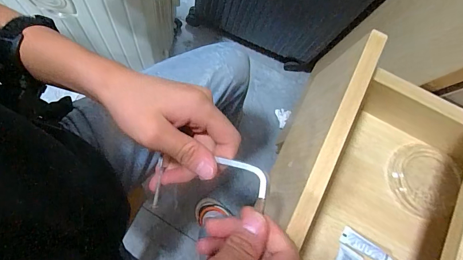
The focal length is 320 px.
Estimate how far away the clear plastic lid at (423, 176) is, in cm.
40.3
